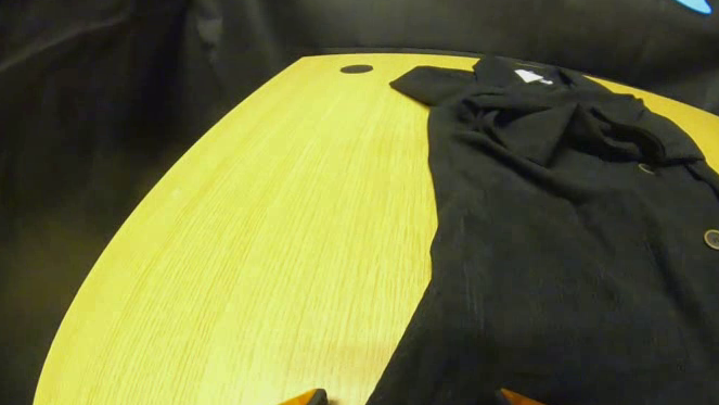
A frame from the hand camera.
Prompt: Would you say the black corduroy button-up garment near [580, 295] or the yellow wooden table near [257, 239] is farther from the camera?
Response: The yellow wooden table.

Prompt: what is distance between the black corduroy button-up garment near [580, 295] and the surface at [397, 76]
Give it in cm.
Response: 43.4cm.

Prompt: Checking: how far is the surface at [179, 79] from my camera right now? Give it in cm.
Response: 69.2cm.

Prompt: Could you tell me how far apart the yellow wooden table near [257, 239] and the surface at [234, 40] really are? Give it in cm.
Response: 80.0cm.

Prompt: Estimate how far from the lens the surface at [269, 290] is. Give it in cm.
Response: 17.5cm.

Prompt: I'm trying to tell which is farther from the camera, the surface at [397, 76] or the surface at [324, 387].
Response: The surface at [397, 76].

